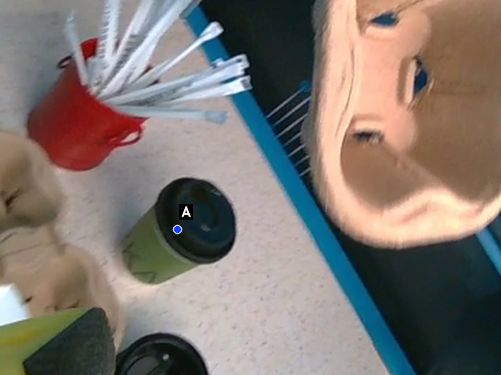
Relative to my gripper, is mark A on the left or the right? left
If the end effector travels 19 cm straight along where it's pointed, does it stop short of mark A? yes
